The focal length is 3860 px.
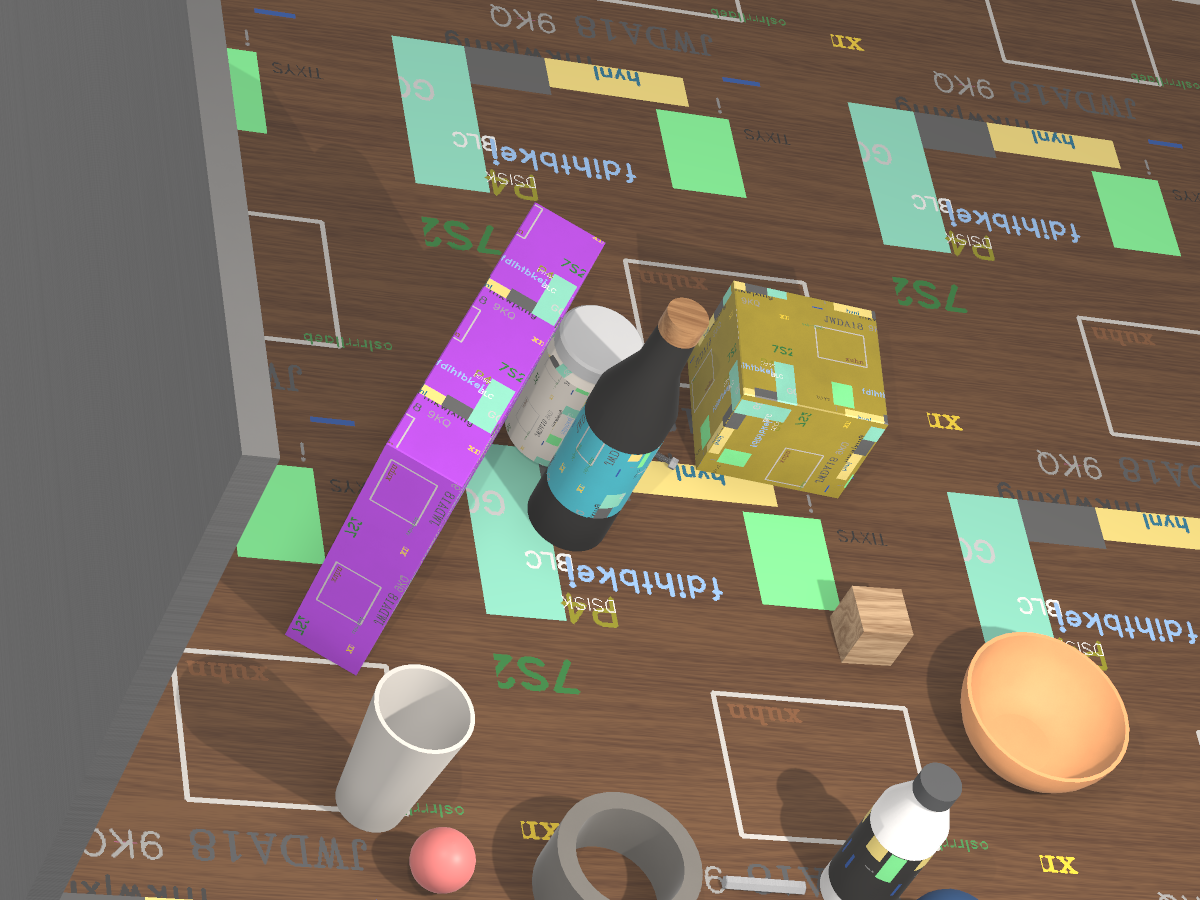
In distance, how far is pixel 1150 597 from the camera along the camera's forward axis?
114.08 inches

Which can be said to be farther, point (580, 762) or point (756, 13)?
point (756, 13)

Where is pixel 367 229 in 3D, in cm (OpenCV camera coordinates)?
(-17.1, -16.2, 283.4)

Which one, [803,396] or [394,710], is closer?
[394,710]

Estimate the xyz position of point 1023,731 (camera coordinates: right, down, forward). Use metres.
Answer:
(0.303, 0.202, 2.763)

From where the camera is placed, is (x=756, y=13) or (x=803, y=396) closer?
(x=803, y=396)

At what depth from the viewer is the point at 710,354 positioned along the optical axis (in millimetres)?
2824

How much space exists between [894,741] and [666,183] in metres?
0.512

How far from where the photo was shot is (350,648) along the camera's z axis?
2.563m

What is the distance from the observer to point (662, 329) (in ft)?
8.427

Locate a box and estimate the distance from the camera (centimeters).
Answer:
[786,390], 275.8 centimeters

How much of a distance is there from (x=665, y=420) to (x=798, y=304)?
237mm

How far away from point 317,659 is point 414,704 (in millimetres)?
118

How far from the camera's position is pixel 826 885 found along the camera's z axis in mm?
2605

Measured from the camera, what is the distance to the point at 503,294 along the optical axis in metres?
2.538

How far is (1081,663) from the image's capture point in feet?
9.072

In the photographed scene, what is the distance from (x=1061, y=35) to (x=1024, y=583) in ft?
2.010

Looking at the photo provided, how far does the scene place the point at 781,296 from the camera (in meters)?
2.814

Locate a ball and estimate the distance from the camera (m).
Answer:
(442, 860), 2.466 m
